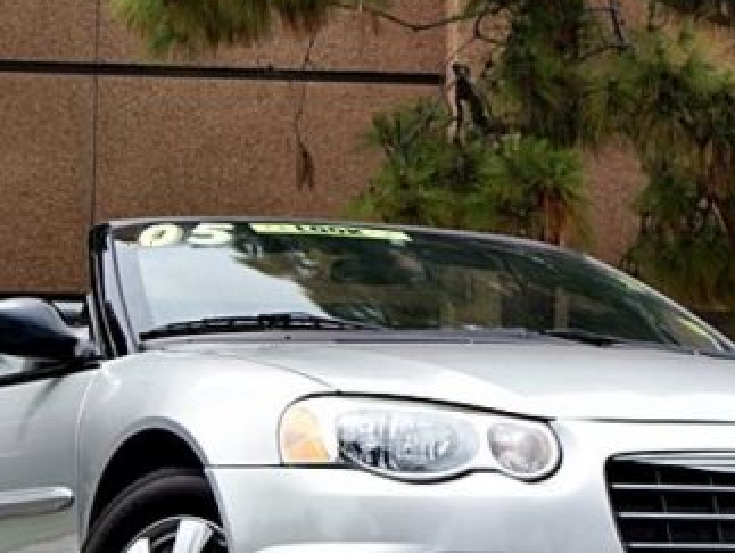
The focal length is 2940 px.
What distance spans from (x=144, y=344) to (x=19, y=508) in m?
0.49

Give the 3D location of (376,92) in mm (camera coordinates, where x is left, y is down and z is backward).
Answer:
(-64, -1296, -20670)

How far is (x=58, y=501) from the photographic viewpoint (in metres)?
6.77

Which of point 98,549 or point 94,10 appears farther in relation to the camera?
point 94,10

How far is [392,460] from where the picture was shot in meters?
5.90

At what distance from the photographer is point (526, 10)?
15.7m

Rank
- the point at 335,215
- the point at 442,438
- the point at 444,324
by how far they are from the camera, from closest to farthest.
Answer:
the point at 442,438, the point at 444,324, the point at 335,215

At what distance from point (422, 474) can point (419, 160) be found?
9.37m

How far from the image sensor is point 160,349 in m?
6.85

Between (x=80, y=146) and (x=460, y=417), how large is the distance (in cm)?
1483

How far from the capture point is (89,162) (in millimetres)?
20495

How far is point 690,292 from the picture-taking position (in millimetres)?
15819

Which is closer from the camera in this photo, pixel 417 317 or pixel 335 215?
pixel 417 317

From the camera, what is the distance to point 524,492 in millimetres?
5841

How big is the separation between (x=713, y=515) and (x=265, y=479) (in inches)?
36.1

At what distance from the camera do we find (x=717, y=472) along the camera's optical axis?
5994mm

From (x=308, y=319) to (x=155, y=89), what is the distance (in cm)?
1371

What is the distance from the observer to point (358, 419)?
5941 mm

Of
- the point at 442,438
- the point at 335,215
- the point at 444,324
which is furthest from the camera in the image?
the point at 335,215

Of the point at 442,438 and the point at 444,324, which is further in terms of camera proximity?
the point at 444,324

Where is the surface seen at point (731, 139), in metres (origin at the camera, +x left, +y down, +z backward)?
(-1.82, -0.68, -14.64)

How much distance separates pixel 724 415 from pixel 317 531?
2.98ft

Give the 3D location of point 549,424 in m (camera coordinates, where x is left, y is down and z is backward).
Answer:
(-0.37, 0.30, -5.95)
